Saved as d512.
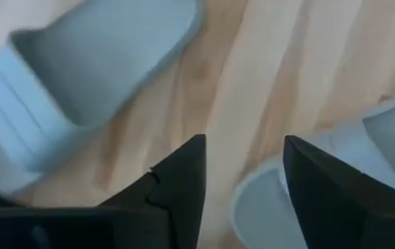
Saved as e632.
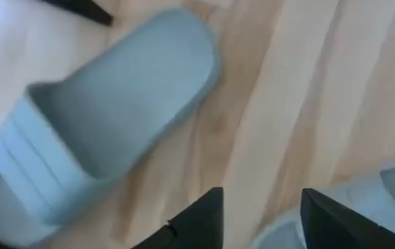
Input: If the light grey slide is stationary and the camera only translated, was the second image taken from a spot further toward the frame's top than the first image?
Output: yes
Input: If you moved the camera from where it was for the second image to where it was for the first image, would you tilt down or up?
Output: down
